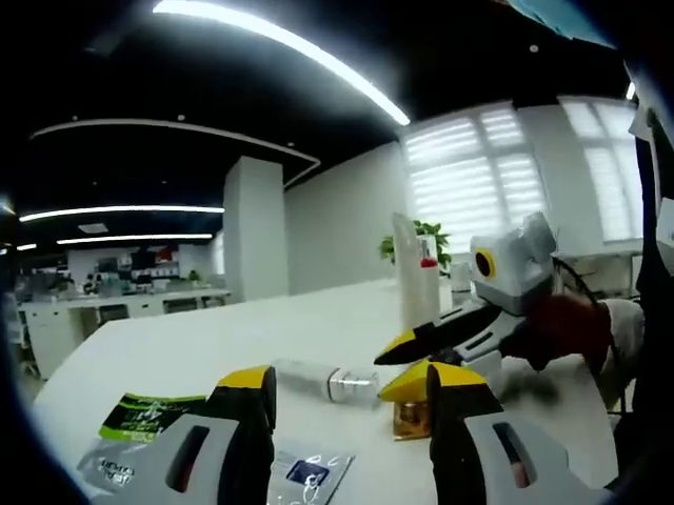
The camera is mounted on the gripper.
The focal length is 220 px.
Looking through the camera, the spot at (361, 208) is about 3048 millimeters away.
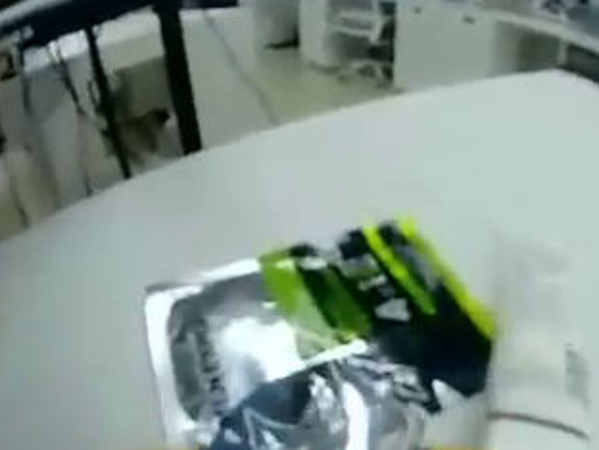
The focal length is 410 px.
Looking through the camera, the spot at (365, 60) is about 3095 millimeters away.
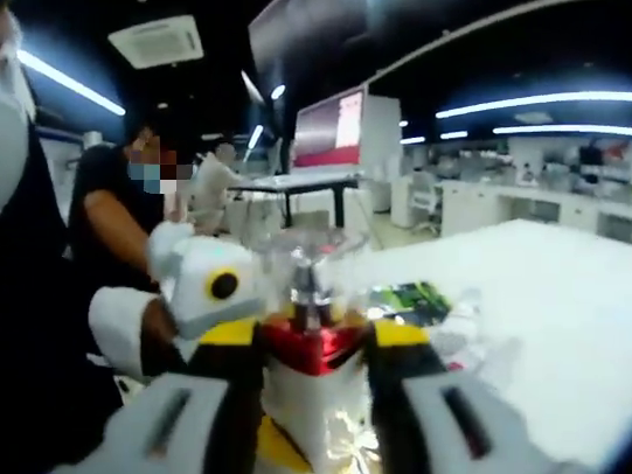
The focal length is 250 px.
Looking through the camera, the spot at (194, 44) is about 1761 millimeters away.
